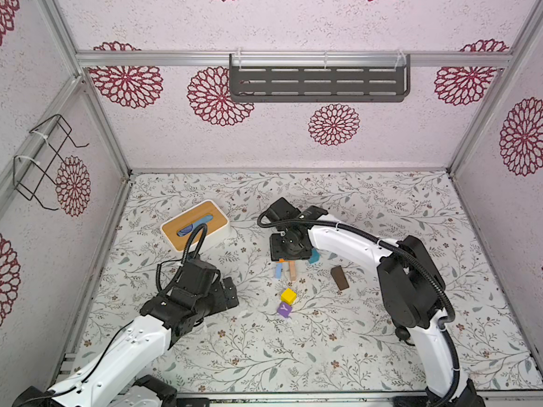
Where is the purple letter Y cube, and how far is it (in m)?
(284, 309), 0.903 m
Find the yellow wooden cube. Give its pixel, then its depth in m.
(289, 297), 0.921 m
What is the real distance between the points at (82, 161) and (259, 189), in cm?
54.5
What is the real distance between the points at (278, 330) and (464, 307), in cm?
49.7
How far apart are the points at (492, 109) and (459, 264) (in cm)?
48.4
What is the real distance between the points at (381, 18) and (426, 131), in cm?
43.1
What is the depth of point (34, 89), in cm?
81.0
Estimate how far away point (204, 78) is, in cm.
101.1
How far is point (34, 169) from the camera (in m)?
0.766
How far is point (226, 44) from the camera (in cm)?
93.3
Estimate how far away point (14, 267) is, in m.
0.755
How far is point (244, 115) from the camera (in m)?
1.113
